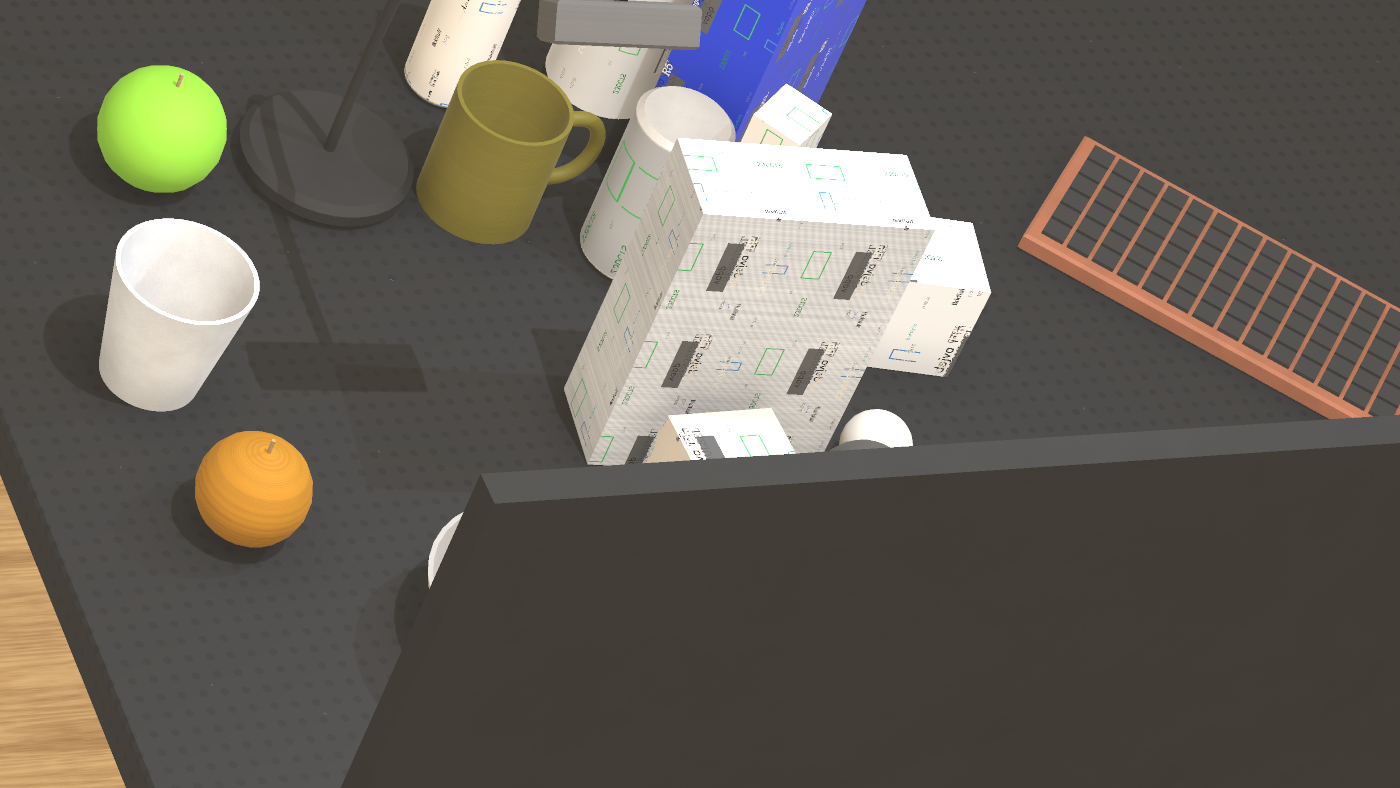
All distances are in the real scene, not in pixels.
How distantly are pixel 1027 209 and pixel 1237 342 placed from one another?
6.70 inches

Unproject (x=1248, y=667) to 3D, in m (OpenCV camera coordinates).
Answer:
(0.306, 0.152, 3.191)

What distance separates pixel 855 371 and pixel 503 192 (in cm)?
26.1

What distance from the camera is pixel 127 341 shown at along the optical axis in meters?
3.393

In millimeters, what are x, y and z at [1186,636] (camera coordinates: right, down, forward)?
(267, 133, 3142)

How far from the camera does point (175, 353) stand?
3386mm

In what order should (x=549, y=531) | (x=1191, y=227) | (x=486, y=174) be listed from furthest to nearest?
1. (x=1191, y=227)
2. (x=486, y=174)
3. (x=549, y=531)

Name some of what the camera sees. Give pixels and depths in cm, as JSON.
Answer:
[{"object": "box", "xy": [749, 293], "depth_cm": 344.4}, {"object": "cup", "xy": [172, 311], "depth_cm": 345.8}]

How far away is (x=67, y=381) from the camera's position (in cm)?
342.4

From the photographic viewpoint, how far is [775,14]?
357.2 centimetres

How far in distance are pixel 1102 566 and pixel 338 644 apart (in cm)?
51.7

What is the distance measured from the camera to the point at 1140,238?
12.585 ft

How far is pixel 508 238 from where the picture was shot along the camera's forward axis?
364.3cm

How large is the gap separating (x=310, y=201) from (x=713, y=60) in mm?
270

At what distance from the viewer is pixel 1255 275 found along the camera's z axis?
3849 millimetres

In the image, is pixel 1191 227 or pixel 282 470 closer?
pixel 282 470

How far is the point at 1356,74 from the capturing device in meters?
4.078

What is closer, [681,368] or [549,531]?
[549,531]
